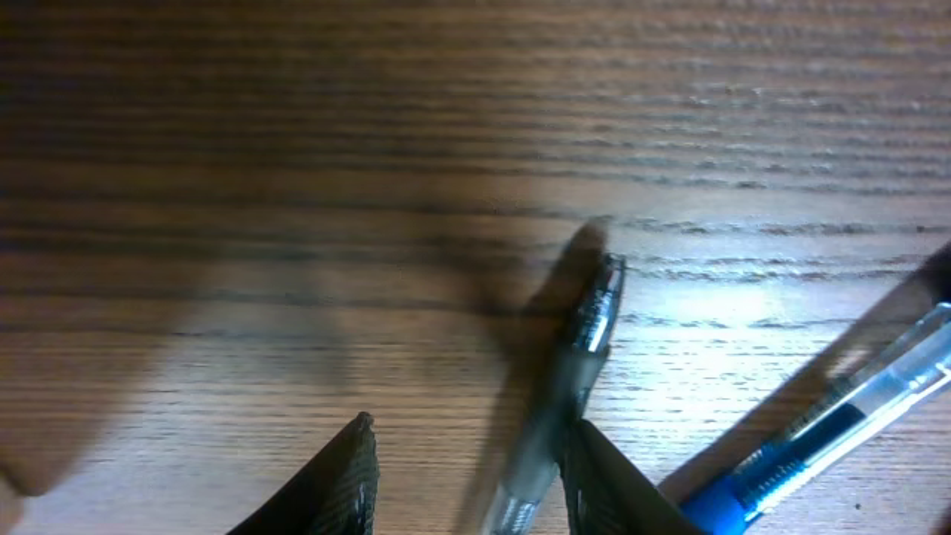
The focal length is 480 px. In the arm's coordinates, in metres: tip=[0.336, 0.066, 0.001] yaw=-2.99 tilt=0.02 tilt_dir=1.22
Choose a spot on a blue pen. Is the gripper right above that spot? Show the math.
Blue pen: at (832, 433)
Where the gripper would land: (471, 399)
Gap right in the image ≈ 0.076 m
Gap up in the image ≈ -0.003 m
Image right, in the arm's axes = (cos(yaw), sin(yaw)) = (cos(-2.99), sin(-2.99)) = (-0.989, -0.151)
Image up, in the arm's axes = (-sin(yaw), cos(yaw)) = (0.151, -0.989)
Move = gap right · image right + gap up · image up = 0.076 · (-0.989, -0.151) + (-0.003) · (0.151, -0.989) = (-0.076, -0.009) m
Goal = tip + move = (0.336, 0.066) + (-0.076, -0.009) = (0.260, 0.057) m
Distance to move = √((-0.076)² + (-0.009)²) = 0.077 m
Lined up (within 0.02 m)? 0.077 ≥ 0.02, so no
